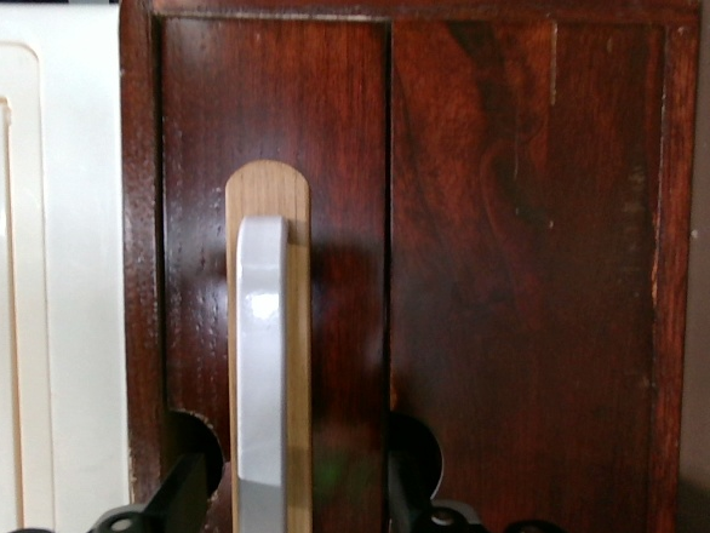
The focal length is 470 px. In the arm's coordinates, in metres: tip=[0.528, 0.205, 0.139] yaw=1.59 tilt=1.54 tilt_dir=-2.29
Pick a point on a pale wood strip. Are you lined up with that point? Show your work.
Pale wood strip: pixel (297, 193)
Where the gripper would land if lowered straight down: (306, 447)
Error right in the picture ≈ 0.049 m
Error up in the picture ≈ 0.073 m
Picture right, in the arm's axes = (cos(yaw), sin(yaw)) = (cos(1.59), sin(1.59)) = (-0.019, 1.000)
Picture up, in the arm's axes = (-sin(yaw), cos(yaw)) = (-1.000, -0.019)
Move = error right · picture right + error up · picture up = 0.049 · (-0.019, 1.000) + 0.073 · (-1.000, -0.019) = (-0.074, 0.048) m
Goal = tip + move = (0.528, 0.205) + (-0.074, 0.048) = (0.454, 0.253) m
Distance to move = √((-0.074)² + 0.048²) = 0.088 m
Lined up (within 0.02 m)? 0.088 ≥ 0.02, so no
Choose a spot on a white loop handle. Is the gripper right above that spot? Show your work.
White loop handle: pixel (263, 364)
Where the gripper would land if lowered straight down: (306, 447)
Error right in the picture ≈ 0.039 m, ignoring height (the point only appears left of the landing spot because of the viewpoint)
Error up in the picture ≈ 0.013 m
Picture right, in the arm's axes = (cos(yaw), sin(yaw)) = (cos(1.59), sin(1.59)) = (-0.019, 1.000)
Picture up, in the arm's axes = (-sin(yaw), cos(yaw)) = (-1.000, -0.019)
Move = error right · picture right + error up · picture up = 0.039 · (-0.019, 1.000) + 0.013 · (-1.000, -0.019) = (-0.014, 0.039) m
Goal = tip + move = (0.528, 0.205) + (-0.014, 0.039) = (0.514, 0.244) m
Distance to move = √((-0.014)² + 0.039²) = 0.041 m
Lined up (within 0.02 m)? 0.041 ≥ 0.02, so no
